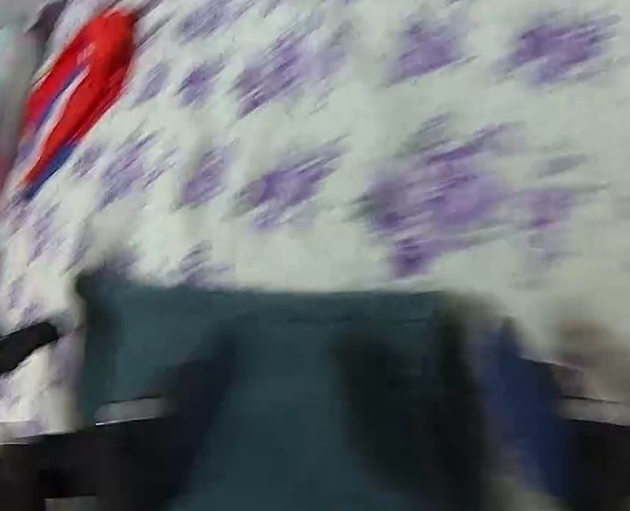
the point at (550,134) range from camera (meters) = 0.170
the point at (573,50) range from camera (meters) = 0.174
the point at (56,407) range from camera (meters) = 0.311
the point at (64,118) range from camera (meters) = 0.467
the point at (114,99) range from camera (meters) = 0.417
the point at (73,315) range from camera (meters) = 0.328
